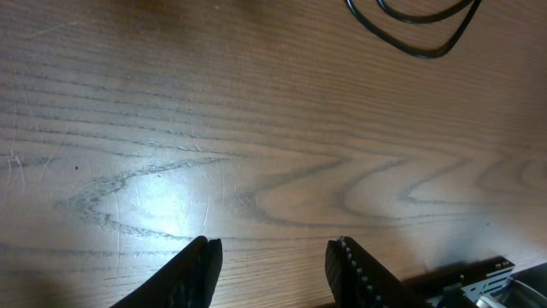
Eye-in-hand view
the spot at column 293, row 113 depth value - 8.4in
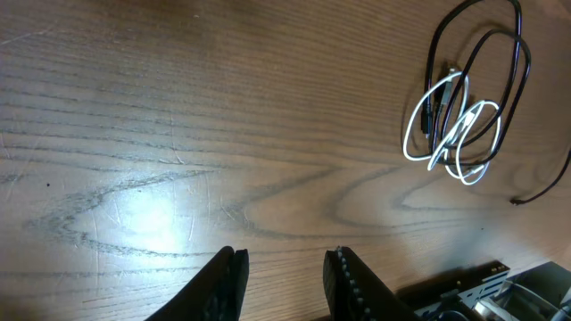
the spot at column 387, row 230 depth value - 13.4in
